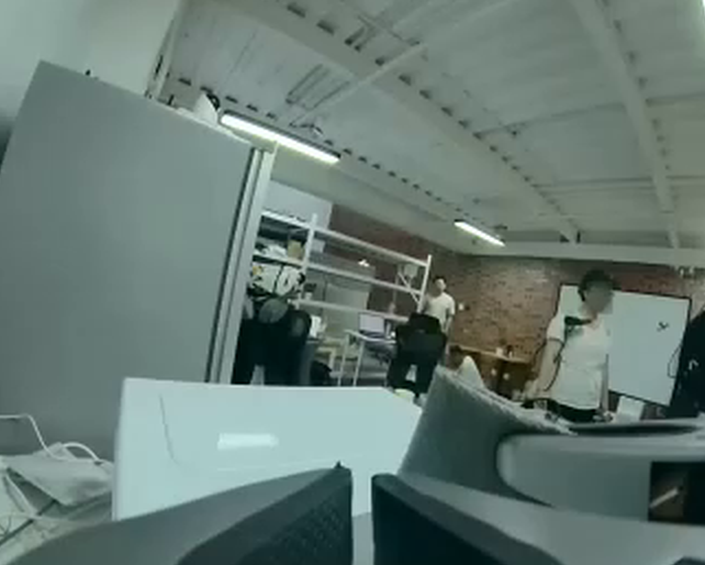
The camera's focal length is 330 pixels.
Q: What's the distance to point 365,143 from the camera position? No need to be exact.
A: 162 in.
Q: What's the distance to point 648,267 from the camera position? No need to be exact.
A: 171 in.
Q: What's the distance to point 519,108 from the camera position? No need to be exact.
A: 107 in.
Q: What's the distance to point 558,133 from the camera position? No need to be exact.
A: 112 in.
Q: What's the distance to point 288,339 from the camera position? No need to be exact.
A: 84 in.
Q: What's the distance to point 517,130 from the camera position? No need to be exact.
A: 121 in.
